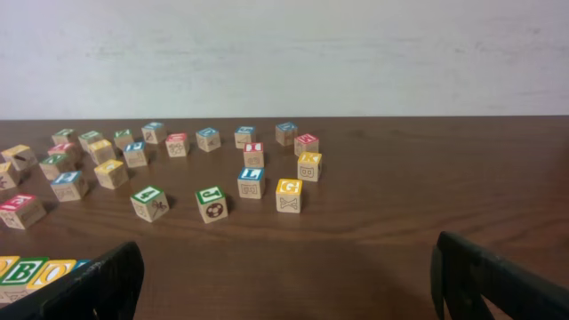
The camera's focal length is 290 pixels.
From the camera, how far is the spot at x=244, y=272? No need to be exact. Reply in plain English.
The camera is separated from the spot at x=244, y=272 by 29 cm.
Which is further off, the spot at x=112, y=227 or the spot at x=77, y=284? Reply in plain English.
Of the spot at x=112, y=227 and the spot at x=77, y=284, the one farther from the camera is the spot at x=112, y=227.
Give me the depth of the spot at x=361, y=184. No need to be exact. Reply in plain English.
The camera is separated from the spot at x=361, y=184 by 40 cm.
